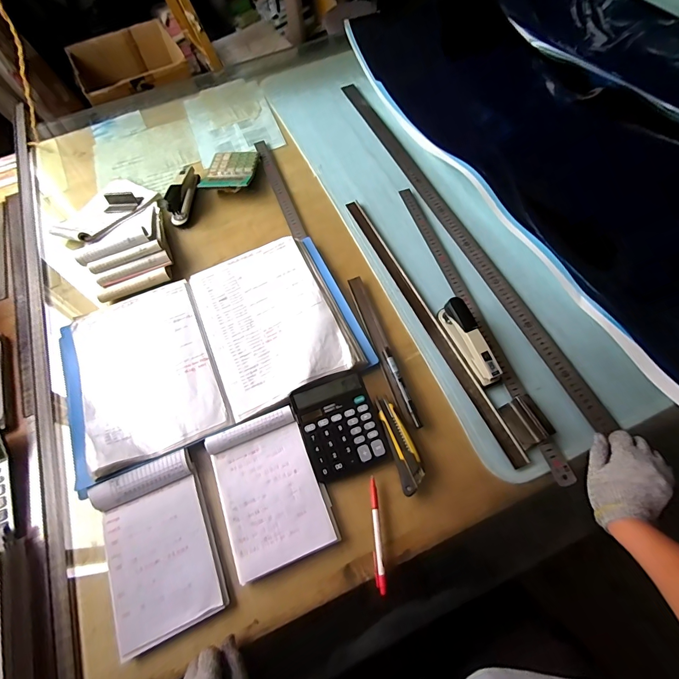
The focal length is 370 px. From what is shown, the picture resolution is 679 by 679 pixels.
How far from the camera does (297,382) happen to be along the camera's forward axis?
58.0 centimetres

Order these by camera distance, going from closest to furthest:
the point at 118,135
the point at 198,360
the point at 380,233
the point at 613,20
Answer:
the point at 198,360, the point at 380,233, the point at 118,135, the point at 613,20

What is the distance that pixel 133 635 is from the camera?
18.53 inches

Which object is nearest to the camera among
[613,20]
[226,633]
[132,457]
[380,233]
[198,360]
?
[226,633]

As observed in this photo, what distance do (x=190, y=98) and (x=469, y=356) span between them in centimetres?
100.7

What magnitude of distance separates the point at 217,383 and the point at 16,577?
1.196 ft

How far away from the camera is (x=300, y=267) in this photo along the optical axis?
2.256 ft

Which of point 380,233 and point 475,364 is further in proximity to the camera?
point 380,233

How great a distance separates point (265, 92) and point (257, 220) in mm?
482

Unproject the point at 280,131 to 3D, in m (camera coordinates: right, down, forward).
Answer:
(-0.147, -0.520, 0.915)

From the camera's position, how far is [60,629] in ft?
1.597

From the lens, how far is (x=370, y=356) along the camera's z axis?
0.611 m

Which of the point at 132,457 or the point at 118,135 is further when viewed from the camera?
the point at 118,135

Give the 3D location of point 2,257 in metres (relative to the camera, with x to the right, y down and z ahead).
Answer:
(-0.706, -0.172, 0.770)

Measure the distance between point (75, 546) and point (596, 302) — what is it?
91.2 centimetres

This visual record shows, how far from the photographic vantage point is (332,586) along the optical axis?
49.2 centimetres

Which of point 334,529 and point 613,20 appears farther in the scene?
point 613,20

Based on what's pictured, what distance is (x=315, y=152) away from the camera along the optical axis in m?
0.870

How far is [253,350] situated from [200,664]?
1.344ft

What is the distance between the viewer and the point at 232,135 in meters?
0.919

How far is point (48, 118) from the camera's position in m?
1.522

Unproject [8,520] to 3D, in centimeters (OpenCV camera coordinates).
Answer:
(-48.2, 26.4, 53.5)

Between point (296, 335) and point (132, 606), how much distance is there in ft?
1.415
